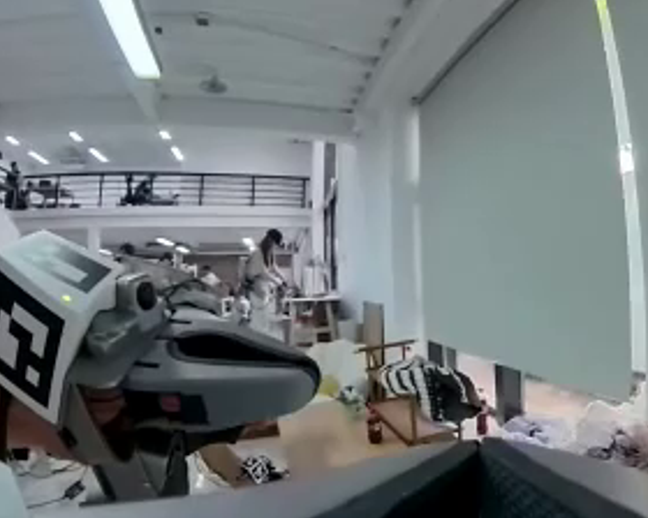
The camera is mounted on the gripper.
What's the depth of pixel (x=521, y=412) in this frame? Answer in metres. 1.635
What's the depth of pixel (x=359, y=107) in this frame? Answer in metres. 3.576
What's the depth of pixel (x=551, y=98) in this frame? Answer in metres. 1.154
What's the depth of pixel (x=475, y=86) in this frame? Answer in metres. 1.792
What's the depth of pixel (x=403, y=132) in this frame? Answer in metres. 2.777
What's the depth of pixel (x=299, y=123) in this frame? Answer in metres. 3.829
